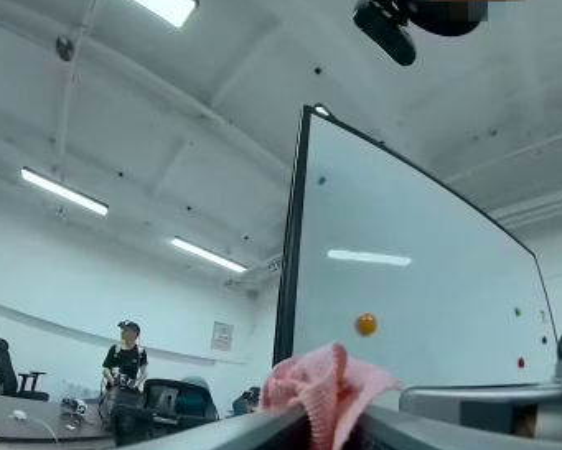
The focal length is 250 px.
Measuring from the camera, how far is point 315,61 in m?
2.151

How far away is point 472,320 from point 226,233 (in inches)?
154.08

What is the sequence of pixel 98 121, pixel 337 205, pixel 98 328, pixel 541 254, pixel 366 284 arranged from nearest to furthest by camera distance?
pixel 366 284 < pixel 337 205 < pixel 541 254 < pixel 98 121 < pixel 98 328

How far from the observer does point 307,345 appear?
292 millimetres

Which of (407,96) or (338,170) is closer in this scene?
(338,170)

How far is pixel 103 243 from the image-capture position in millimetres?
4141

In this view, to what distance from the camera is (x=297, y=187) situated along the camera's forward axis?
16.94 inches

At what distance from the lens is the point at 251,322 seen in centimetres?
476.7

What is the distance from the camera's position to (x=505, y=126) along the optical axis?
2110 millimetres

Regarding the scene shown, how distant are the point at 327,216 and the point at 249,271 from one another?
4.295 m

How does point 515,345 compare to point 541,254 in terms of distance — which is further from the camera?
point 541,254

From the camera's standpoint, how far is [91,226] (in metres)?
4.108

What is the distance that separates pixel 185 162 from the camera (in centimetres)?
303.5

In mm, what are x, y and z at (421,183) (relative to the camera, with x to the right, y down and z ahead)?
(361, -120, 603)

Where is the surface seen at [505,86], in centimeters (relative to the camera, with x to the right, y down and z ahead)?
(209.5, -149.2, 183.0)

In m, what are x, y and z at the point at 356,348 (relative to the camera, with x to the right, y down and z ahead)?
(0.108, 0.175, 0.315)

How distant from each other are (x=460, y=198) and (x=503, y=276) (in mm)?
276

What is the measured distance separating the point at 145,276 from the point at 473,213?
485.5 centimetres

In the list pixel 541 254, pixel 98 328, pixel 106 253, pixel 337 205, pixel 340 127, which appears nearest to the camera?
pixel 337 205

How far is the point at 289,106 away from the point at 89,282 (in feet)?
13.511

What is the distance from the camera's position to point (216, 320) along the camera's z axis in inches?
177.14

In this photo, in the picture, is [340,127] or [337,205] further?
[340,127]

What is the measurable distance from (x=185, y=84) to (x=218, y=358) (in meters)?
4.218
